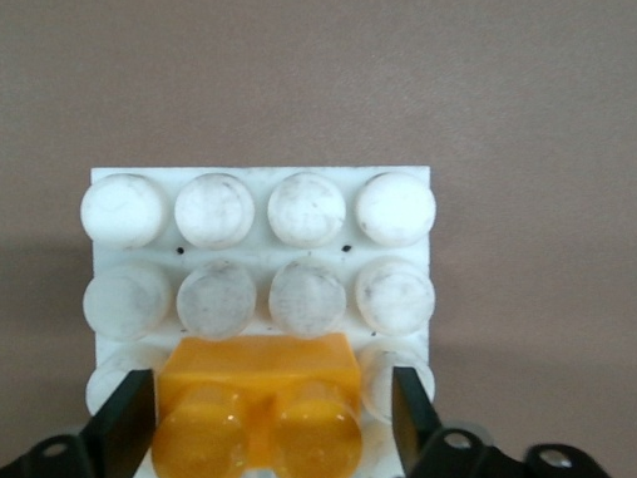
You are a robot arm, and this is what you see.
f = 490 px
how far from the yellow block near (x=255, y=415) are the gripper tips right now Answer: The fingertips are 2.3 cm from the yellow block near (x=255, y=415).
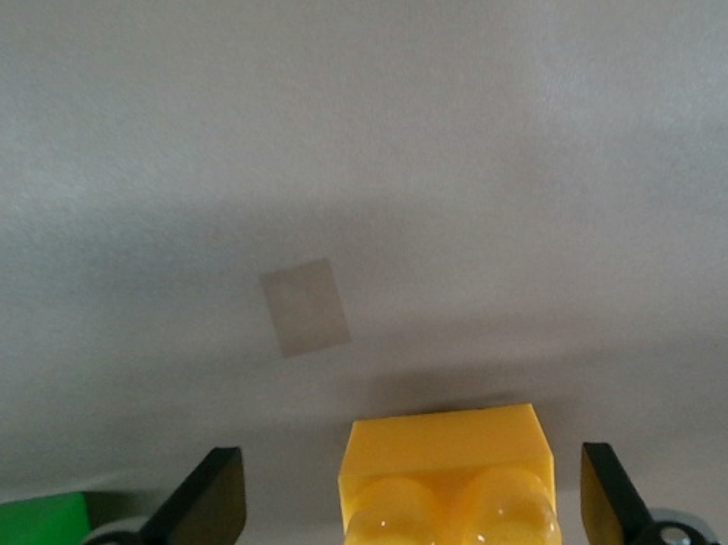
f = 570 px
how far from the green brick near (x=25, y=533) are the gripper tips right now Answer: The fingertips are 12.3 cm from the green brick near (x=25, y=533).
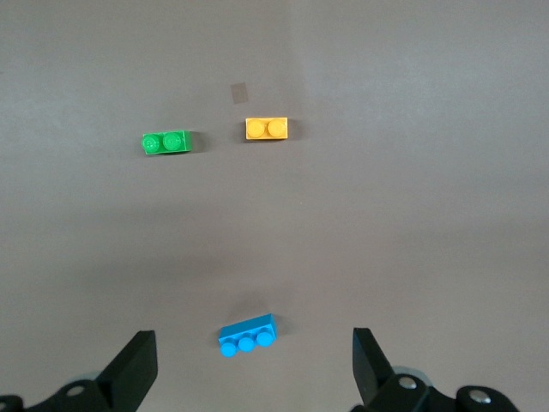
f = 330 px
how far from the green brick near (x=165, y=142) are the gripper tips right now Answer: The fingertips are 39.8 cm from the green brick near (x=165, y=142).
